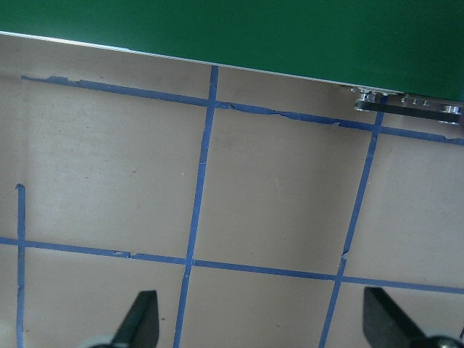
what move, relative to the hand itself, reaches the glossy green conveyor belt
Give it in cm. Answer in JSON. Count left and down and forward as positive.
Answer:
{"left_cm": -18.2, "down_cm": -18.3, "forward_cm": 24.1}
